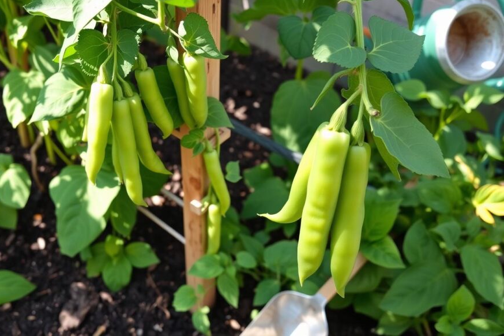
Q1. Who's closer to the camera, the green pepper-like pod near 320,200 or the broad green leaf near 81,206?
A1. The green pepper-like pod

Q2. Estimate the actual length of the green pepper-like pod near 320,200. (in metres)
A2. 0.114 m

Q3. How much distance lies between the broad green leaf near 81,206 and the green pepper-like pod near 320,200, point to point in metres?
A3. 0.344 m

